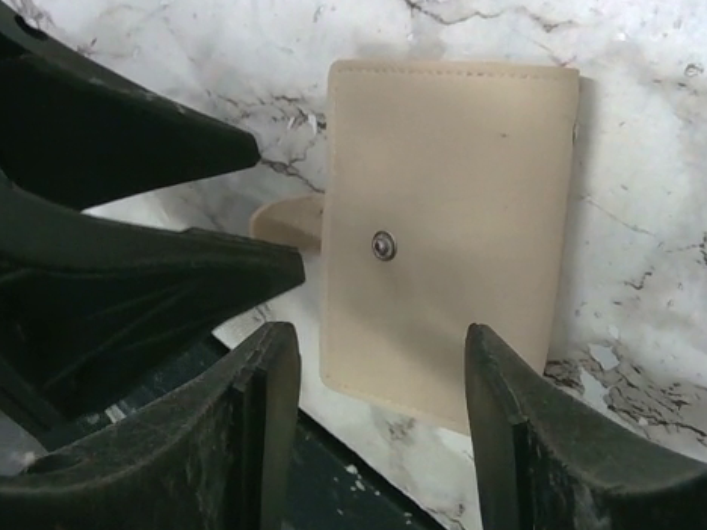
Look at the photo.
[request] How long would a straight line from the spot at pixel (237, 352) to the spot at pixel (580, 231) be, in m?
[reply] 0.102 m
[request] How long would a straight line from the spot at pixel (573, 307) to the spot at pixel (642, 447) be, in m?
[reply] 0.109 m
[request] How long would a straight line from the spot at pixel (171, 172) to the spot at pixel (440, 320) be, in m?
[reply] 0.106 m
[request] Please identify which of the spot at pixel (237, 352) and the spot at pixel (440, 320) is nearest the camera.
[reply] the spot at pixel (237, 352)
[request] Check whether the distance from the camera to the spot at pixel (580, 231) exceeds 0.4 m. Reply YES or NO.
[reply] NO
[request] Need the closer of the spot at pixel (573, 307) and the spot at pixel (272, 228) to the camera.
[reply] the spot at pixel (573, 307)
